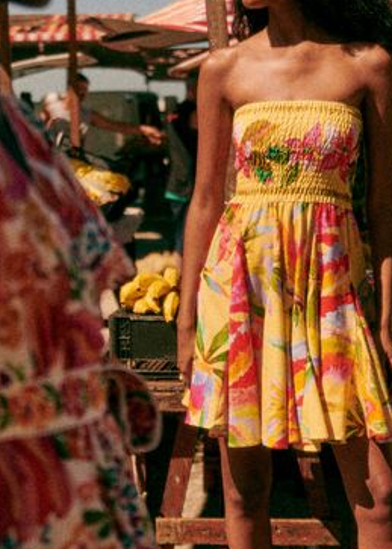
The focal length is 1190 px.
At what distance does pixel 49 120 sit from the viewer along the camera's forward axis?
990cm

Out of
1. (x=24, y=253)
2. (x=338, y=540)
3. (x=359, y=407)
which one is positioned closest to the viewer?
(x=24, y=253)

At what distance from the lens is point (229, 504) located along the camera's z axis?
3633mm

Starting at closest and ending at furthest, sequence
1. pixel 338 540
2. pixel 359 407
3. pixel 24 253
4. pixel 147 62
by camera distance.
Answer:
pixel 24 253, pixel 359 407, pixel 338 540, pixel 147 62

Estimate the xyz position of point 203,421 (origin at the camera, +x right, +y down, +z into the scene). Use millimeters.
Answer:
(22, 427, 3447)

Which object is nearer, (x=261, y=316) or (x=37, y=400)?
(x=37, y=400)

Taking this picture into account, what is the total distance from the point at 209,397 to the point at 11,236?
2.10 meters

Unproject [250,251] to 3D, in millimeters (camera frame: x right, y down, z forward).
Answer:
(156, -65, 3406)

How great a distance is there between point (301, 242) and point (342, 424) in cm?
52

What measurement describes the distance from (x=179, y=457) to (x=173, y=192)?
617 cm

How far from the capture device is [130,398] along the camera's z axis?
68.0 inches

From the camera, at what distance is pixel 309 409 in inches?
130

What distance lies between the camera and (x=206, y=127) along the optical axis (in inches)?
138

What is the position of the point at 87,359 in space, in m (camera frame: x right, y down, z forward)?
(-0.14, 0.11, 1.51)

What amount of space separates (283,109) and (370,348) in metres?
0.71

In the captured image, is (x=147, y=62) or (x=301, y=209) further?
(x=147, y=62)

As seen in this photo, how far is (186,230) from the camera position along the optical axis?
3.65m

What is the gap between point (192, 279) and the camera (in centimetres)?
356

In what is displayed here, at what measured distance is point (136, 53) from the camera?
74.3 ft

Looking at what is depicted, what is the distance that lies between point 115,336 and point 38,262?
120 inches

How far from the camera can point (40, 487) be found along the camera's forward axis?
1.42 metres

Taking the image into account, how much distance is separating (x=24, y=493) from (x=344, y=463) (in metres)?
2.16

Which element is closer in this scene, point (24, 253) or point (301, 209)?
point (24, 253)
